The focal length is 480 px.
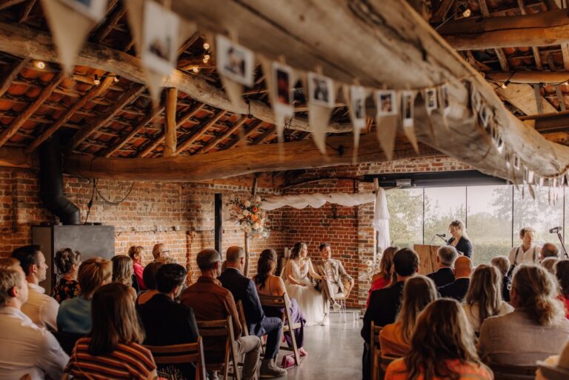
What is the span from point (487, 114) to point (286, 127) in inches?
222

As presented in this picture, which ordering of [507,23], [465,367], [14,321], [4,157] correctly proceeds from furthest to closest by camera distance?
1. [4,157]
2. [507,23]
3. [14,321]
4. [465,367]

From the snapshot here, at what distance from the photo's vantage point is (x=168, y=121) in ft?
21.4

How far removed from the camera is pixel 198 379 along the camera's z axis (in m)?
3.54

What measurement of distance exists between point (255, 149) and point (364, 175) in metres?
5.16

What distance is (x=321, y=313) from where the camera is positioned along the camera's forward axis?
8742mm

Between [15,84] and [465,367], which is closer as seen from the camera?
[465,367]

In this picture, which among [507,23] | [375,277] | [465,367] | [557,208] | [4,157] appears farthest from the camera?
[557,208]

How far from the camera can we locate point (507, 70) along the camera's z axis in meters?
6.91

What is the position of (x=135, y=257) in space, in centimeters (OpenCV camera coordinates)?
(-201, 90, 651)

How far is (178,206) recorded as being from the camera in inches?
372

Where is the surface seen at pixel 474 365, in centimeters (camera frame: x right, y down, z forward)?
(87, 81, 223)

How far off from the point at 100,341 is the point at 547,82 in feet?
20.5

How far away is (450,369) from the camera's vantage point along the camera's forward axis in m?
2.21

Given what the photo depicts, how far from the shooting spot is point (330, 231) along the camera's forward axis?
445 inches

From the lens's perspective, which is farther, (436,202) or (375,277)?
(436,202)

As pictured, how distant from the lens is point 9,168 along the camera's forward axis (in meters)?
6.95

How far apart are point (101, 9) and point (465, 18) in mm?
4385

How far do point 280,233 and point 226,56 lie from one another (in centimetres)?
1068

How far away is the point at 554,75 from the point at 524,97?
1378mm

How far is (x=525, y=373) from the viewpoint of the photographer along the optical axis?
2830 millimetres

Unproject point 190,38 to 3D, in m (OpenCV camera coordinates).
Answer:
(-1.14, -1.83, 5.87)

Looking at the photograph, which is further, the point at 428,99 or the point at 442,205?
the point at 442,205
